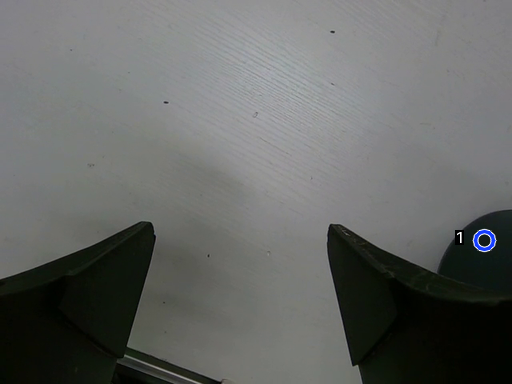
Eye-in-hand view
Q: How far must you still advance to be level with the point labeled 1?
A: Roughly 7.4 cm.
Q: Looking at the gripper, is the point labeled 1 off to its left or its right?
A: Right.
